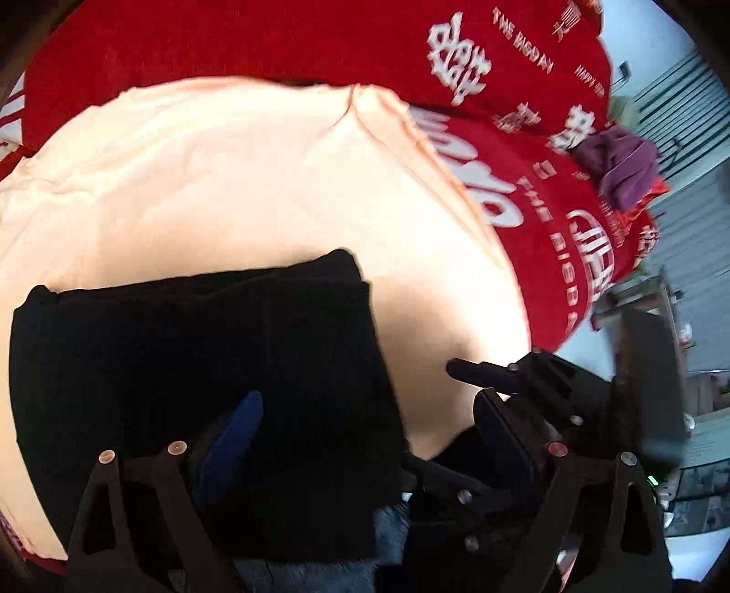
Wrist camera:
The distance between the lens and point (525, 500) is 6.1 cm.
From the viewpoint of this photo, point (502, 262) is 30.0 cm away.
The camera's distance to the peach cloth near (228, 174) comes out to 22.8 cm.
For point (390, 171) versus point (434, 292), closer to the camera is point (434, 292).
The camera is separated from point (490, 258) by 29.3 cm.
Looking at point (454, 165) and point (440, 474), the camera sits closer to point (440, 474).
